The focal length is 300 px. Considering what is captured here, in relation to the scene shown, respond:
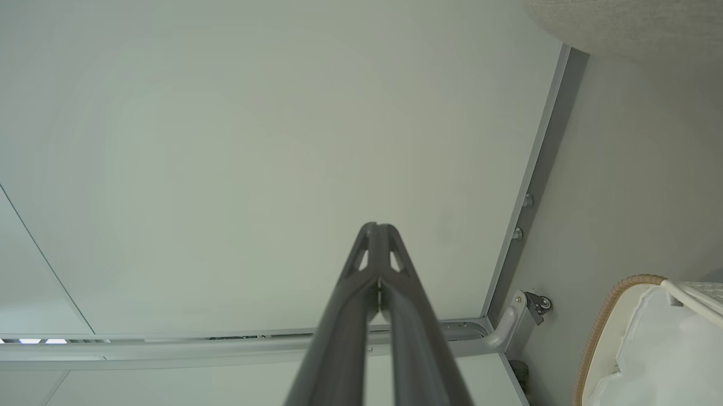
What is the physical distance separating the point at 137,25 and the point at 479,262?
35.51 inches

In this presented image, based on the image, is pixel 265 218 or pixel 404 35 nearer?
pixel 404 35

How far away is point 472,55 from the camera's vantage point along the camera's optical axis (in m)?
0.563

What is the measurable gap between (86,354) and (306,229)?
0.681 m

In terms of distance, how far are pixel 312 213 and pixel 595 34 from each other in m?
0.587

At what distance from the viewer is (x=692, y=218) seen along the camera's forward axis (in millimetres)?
400

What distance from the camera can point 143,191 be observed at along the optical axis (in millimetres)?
642

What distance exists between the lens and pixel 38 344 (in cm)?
76.2

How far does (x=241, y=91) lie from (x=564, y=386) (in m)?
0.941

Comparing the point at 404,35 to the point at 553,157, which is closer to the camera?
the point at 404,35

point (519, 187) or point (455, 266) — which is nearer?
point (519, 187)

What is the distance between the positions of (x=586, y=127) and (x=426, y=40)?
14.78 inches

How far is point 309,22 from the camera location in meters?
0.526

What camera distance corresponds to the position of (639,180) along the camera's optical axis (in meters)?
0.484

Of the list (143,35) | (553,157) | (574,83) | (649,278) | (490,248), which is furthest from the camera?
(490,248)

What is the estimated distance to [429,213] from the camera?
730 millimetres

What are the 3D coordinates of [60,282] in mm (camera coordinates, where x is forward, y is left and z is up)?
(738, 761, -201)

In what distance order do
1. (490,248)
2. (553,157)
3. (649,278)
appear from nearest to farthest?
(649,278), (553,157), (490,248)

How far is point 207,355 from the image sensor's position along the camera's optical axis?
2.604 feet

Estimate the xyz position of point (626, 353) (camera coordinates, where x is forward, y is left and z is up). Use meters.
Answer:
(0.392, -0.371, -0.211)

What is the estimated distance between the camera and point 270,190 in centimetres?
66.9

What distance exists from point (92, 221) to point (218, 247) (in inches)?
10.78

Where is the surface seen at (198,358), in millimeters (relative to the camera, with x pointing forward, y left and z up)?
(779, 427, -409)
